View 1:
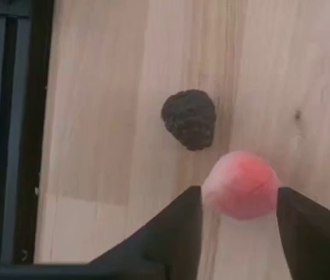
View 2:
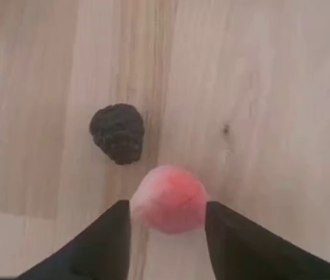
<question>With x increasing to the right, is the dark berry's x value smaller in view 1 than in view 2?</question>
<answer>no</answer>
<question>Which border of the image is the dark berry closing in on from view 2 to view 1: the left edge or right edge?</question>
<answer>right edge</answer>
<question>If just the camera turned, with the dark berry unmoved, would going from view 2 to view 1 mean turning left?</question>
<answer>yes</answer>
